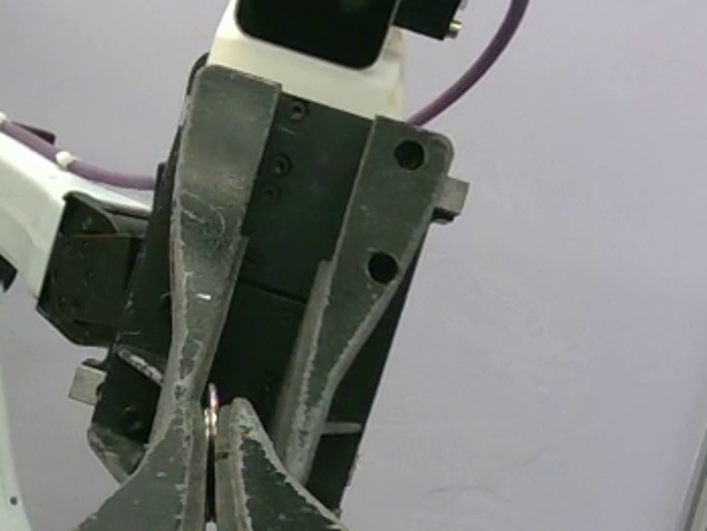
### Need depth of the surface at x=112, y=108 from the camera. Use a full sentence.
The z-distance from the camera to the surface at x=112, y=108 is 74.4 centimetres.

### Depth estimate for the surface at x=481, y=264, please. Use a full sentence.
The picture puts the surface at x=481, y=264 at a depth of 89.1 centimetres.

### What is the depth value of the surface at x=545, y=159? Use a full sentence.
The camera depth at the surface at x=545, y=159 is 90.2 centimetres.

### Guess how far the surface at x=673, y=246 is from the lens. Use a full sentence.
The estimated depth of the surface at x=673, y=246 from the camera is 96.8 centimetres.

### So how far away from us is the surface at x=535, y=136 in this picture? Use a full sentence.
From the viewpoint of this photo, the surface at x=535, y=136 is 89.6 centimetres away.

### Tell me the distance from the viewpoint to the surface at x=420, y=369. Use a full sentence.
From the viewpoint of this photo, the surface at x=420, y=369 is 88.1 centimetres away.

